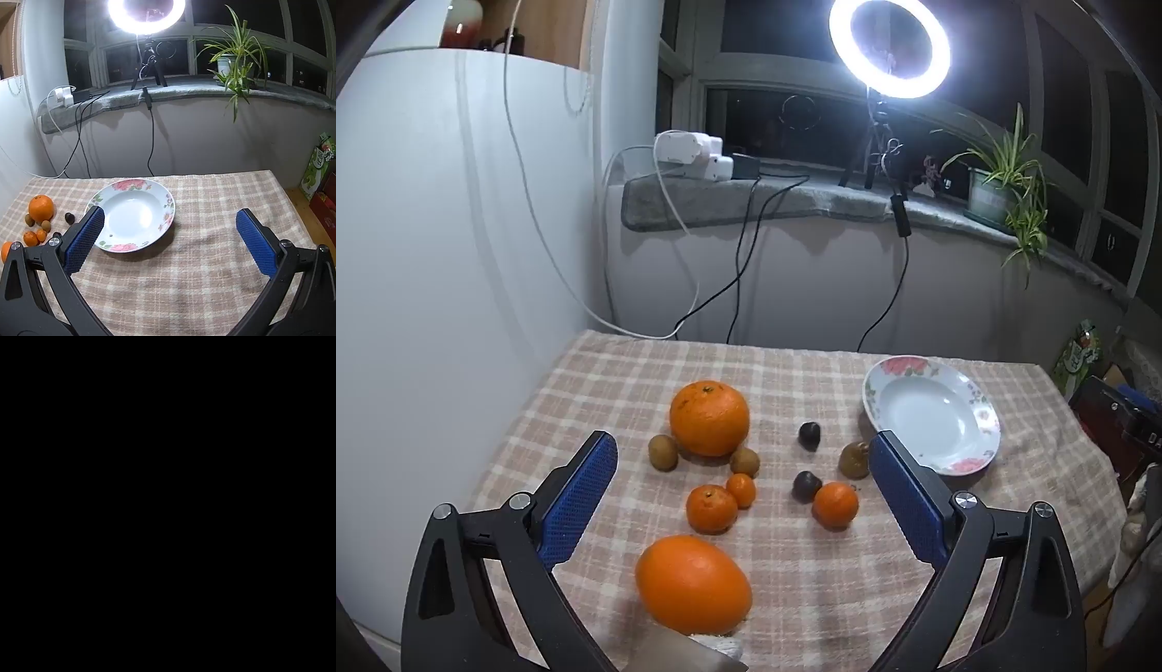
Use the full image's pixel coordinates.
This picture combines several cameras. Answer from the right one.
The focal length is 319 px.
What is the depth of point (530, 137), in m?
0.244
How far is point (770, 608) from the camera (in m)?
0.166
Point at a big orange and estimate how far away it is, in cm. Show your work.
Location: (709, 418)
Edges: (668, 419), (750, 419)
Size in the image = 750 - 668 = 82 px
Physical size: about 7.1 cm
Depth = focal length * physical size / size in the image = 319 * 7.1 / 82 = 27.6 cm
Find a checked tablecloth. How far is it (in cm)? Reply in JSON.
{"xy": [800, 568], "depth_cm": 19.3}
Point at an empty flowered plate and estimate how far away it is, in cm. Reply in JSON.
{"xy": [929, 413], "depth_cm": 32.2}
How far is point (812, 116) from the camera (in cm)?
96.2
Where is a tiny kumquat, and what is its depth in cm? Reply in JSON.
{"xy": [742, 489], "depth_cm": 23.8}
